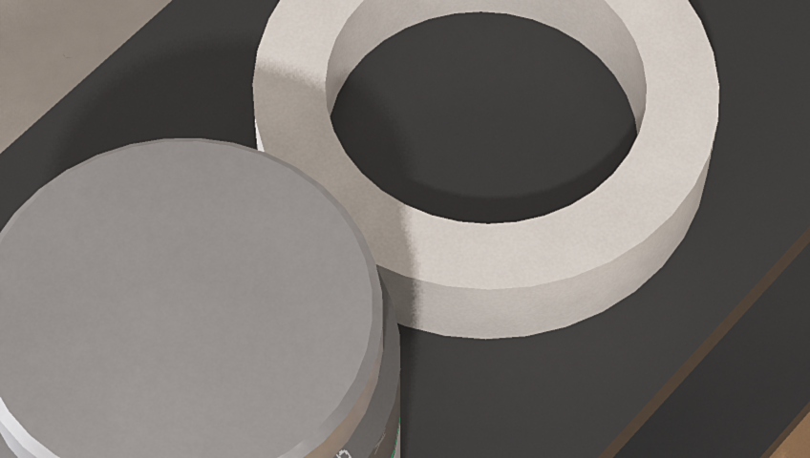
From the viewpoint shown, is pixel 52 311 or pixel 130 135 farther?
pixel 130 135

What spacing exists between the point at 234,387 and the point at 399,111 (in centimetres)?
16.0

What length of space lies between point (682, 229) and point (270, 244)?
0.140 metres

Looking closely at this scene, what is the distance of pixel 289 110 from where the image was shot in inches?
23.53

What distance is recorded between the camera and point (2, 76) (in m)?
2.303

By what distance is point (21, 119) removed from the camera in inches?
89.75

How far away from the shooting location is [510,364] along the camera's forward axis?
59.1 cm

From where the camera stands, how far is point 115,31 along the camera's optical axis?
2328mm

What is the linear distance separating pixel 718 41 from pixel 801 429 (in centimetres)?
48.0

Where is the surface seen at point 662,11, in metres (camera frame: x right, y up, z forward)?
(0.062, 0.052, 0.612)

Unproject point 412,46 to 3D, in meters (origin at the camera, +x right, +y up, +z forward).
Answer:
(0.002, 0.046, 0.636)

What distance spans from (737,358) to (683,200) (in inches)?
7.18

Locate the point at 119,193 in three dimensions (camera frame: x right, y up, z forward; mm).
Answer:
(-56, 7, 502)

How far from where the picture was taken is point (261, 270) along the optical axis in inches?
19.41

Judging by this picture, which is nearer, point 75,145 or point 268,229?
point 268,229

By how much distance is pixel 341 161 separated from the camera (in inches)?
23.25

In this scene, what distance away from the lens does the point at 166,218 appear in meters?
0.499

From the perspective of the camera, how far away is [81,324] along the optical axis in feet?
1.598

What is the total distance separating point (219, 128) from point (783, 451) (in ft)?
1.701

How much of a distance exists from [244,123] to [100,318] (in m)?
0.144

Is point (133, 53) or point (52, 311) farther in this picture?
point (133, 53)
